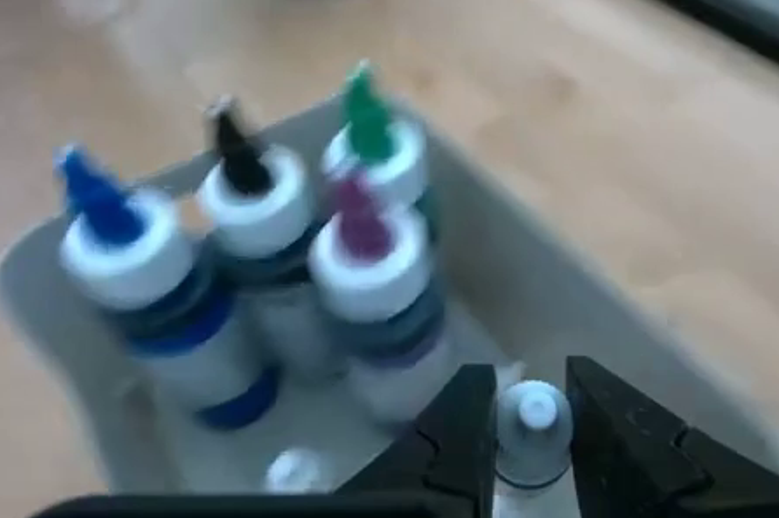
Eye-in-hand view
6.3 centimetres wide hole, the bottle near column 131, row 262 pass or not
Yes.
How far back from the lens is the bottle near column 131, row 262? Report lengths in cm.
14.1 centimetres from the camera.
